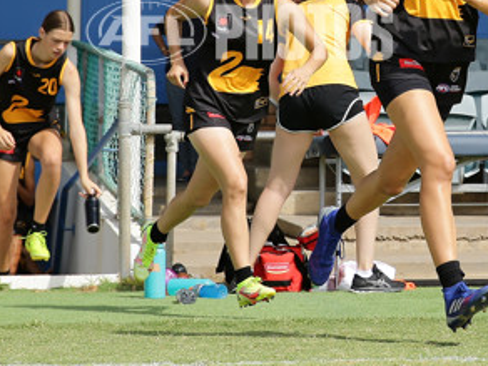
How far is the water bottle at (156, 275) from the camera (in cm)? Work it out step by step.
Edges: (159, 245), (159, 299)
True span ≈ 31.8 cm
Span in the image = 299 − 245 = 54 px
Focal length ≈ 1390 px
Distance = focal length × true span / span in the image = 1390 × 31.8 / 54 = 818.6 cm
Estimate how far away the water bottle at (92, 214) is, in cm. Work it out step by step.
Edges: (91, 194), (93, 233)
True span ≈ 28.0 cm
Span in the image = √((93 − 91)² + (233 − 194)²) = 39 px
Distance = focal length × true span / span in the image = 1390 × 28.0 / 39 = 997.9 cm
